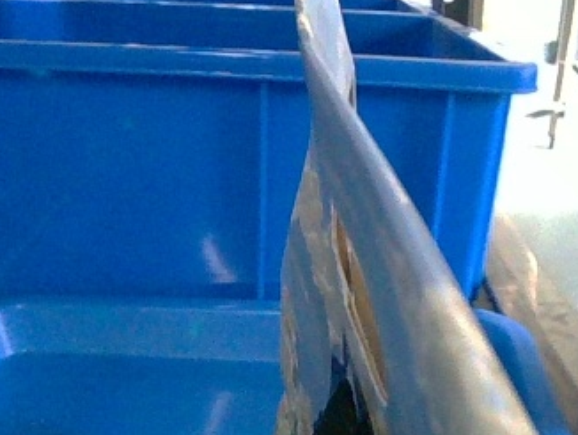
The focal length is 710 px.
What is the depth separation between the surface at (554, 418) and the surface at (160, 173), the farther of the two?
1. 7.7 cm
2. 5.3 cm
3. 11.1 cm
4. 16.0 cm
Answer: 2. 5.3 cm
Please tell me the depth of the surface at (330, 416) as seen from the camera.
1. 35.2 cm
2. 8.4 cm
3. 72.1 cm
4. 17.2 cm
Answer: 2. 8.4 cm
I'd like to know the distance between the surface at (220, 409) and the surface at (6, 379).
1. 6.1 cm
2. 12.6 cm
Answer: 2. 12.6 cm
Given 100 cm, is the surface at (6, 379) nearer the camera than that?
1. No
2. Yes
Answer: 2. Yes
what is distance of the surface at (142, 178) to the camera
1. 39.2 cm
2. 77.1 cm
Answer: 1. 39.2 cm
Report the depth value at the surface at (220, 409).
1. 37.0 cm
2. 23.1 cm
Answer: 1. 37.0 cm
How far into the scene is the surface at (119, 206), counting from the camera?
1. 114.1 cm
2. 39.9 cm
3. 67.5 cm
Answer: 2. 39.9 cm
